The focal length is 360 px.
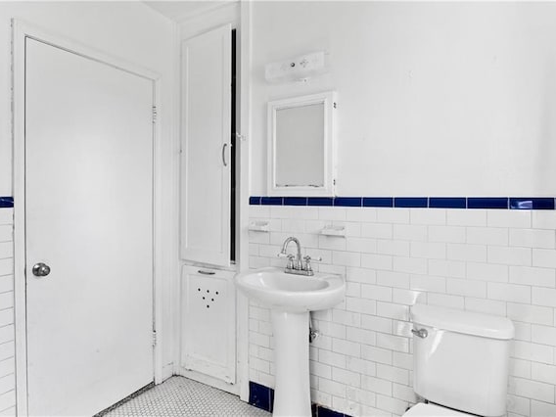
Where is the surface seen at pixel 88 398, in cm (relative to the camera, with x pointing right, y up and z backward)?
(-111, -112, -208)

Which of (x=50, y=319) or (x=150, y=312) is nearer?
(x=50, y=319)

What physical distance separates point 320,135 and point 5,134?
1578 mm

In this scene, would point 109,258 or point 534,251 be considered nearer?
point 534,251

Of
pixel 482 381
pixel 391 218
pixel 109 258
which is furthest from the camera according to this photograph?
pixel 109 258

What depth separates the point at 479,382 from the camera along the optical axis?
4.83 ft

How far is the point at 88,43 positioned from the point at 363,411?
2.57 meters

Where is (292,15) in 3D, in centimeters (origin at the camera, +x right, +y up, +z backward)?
(8, 114, -214)

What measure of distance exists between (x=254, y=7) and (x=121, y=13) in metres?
0.85

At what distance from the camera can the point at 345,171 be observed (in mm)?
1990

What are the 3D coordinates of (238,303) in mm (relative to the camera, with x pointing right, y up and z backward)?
(-263, -630, -2378)

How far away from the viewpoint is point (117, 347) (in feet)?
7.41

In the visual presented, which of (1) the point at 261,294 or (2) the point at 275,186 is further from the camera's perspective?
(2) the point at 275,186

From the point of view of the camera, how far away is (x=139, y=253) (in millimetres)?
2397

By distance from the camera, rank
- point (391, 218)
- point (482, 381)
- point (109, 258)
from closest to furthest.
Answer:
point (482, 381) → point (391, 218) → point (109, 258)

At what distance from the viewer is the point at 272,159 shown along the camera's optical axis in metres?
2.18

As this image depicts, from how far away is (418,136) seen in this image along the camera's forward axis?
1.80m

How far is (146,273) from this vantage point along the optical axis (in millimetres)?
2449

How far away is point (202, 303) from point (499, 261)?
1823 mm

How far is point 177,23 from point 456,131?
6.79ft

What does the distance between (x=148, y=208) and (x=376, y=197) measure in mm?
1510

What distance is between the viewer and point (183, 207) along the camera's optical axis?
259cm

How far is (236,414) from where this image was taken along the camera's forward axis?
2.19m
